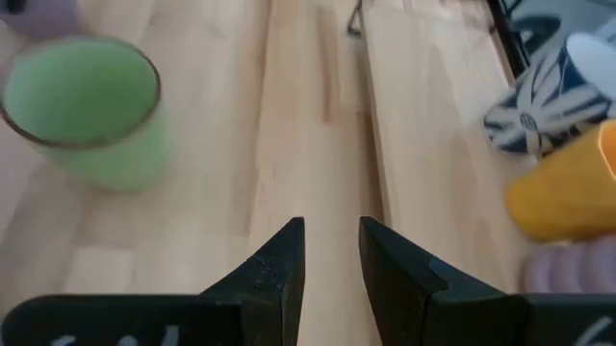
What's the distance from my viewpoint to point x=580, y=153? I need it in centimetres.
24.5 centimetres
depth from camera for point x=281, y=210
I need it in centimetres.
30.1 centimetres
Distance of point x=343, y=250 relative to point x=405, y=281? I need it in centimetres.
23.6 centimetres
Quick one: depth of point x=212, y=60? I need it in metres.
0.357 metres
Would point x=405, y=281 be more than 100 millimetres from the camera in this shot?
No
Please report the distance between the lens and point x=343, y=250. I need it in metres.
0.299 metres
